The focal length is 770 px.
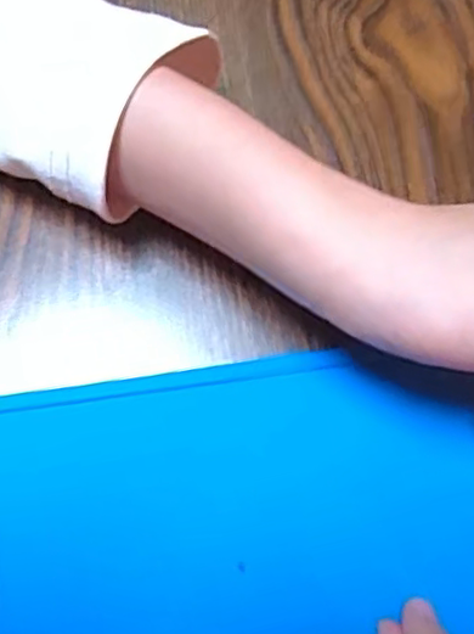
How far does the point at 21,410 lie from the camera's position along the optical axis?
0.25 metres

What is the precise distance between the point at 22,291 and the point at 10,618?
104mm

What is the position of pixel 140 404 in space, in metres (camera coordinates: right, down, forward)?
(-0.032, 0.028, 0.252)

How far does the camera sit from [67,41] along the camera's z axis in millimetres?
259

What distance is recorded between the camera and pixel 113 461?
25.3 centimetres

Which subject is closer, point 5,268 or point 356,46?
point 5,268

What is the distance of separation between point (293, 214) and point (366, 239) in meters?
0.02

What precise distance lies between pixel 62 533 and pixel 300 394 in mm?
89

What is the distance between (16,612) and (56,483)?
1.57 inches

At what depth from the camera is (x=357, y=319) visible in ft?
0.64

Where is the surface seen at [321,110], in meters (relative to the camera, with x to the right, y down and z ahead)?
(0.032, -0.078, 0.287)

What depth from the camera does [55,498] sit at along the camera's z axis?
0.25m

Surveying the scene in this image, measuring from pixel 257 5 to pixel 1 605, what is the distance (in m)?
0.23

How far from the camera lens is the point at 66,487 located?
25.0cm

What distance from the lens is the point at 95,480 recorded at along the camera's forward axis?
0.25 metres

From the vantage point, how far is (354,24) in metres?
0.30

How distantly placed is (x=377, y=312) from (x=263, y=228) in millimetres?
36

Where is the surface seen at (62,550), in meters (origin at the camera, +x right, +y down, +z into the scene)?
(-0.056, 0.074, 0.248)

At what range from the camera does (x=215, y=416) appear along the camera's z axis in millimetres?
255
